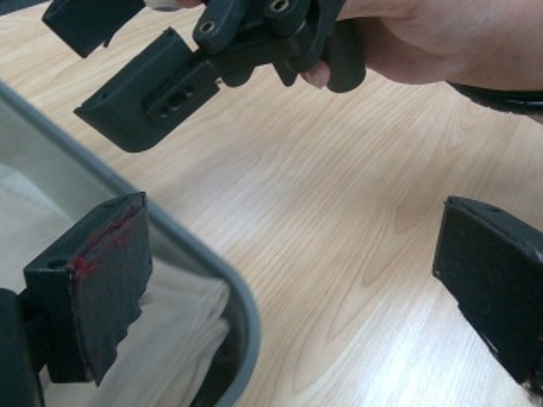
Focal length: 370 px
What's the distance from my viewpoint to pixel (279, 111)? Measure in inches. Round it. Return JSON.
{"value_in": 14}

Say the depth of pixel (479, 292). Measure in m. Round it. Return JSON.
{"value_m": 0.09}

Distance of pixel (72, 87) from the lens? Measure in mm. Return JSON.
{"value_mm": 339}

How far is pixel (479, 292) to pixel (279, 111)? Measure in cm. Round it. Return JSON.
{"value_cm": 30}

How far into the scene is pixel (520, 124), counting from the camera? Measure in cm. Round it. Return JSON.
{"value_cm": 41}

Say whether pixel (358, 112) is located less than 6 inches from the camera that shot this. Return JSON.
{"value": false}

